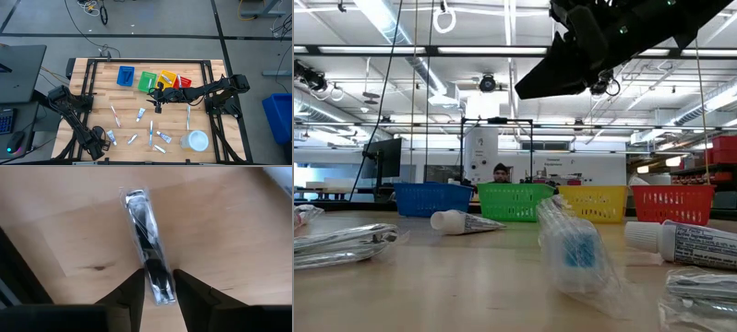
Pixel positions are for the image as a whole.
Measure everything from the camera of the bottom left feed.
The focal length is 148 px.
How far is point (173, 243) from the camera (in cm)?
10.4
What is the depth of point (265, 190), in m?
0.084
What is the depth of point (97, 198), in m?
0.091
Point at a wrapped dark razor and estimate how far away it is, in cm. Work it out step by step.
Position in the image: (148, 254)
Endpoints: (132, 190), (166, 303)
Size in pixels = √((166 − 132)² + (303 − 190)²) = 118 px
Real size ≈ 8.2 cm
Depth = focal length × real size / size in pixels = 148 × 8.2 / 118 = 10.3 cm
